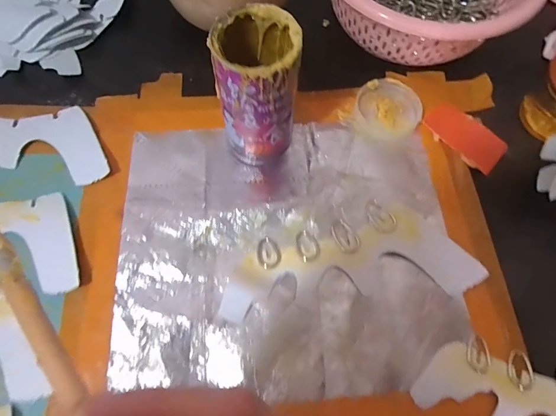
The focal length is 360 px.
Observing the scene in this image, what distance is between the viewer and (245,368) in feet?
0.91

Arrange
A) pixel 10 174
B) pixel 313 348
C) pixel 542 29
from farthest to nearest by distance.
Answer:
pixel 542 29 → pixel 10 174 → pixel 313 348

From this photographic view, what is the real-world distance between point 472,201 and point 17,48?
475 mm

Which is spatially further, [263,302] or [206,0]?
[206,0]

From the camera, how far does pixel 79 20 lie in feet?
1.26

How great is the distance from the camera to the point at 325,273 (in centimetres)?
30.5

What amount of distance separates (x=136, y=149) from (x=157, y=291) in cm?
13.7

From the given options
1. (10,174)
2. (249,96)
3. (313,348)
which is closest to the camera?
(249,96)

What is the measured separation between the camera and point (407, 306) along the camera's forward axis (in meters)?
0.30

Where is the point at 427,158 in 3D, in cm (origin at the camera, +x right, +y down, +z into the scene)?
(14.5, -4.8, 35.2)

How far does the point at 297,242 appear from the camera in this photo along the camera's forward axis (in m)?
0.31

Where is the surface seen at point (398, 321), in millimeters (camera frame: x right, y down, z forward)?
(99, 93, 298)

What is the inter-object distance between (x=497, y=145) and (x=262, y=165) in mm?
232

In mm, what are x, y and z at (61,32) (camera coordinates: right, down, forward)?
(-223, -181, 374)

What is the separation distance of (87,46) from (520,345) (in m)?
0.50

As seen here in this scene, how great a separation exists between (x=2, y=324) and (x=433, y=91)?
1.469 ft

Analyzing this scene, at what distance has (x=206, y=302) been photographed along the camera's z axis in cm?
29.6

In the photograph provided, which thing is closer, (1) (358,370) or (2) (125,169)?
(1) (358,370)

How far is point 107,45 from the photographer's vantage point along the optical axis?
41.6cm

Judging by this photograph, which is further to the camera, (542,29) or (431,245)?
(542,29)

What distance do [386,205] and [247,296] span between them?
0.484 feet

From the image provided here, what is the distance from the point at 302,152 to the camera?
356mm

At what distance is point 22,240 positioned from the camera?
30.3cm
